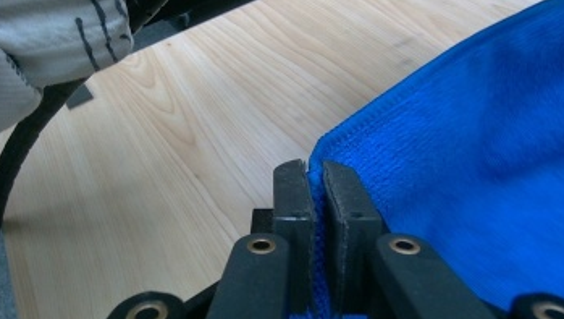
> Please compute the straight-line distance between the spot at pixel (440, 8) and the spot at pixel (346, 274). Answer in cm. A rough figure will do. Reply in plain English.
The distance of the spot at pixel (440, 8) from the spot at pixel (346, 274) is about 32 centimeters.
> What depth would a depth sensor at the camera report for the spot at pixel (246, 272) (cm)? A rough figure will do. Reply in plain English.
The spot at pixel (246, 272) is at a depth of 6 centimeters.
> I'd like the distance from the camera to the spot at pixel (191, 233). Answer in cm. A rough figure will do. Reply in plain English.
The camera is separated from the spot at pixel (191, 233) by 20 centimeters.
